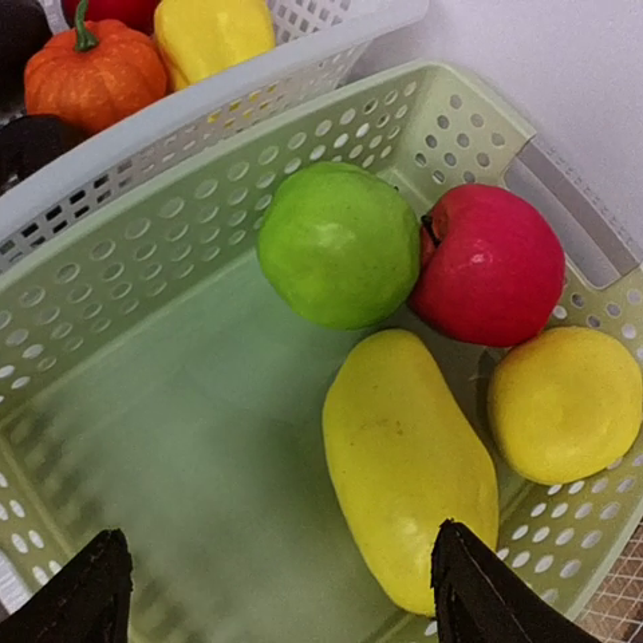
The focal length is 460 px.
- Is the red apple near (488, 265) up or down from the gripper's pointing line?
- up
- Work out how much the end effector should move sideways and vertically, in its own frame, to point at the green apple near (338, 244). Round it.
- right by 2 cm, up by 4 cm
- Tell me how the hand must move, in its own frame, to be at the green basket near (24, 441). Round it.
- left by 12 cm, down by 4 cm, forward by 8 cm
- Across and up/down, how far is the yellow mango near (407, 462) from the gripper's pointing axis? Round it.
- right by 5 cm, down by 3 cm
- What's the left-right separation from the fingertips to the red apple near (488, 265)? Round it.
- right by 9 cm
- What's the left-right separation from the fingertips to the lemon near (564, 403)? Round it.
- right by 12 cm
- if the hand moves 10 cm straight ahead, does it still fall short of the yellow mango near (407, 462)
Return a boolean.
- false
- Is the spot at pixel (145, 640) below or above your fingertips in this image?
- below
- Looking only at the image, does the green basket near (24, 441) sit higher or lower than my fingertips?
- higher
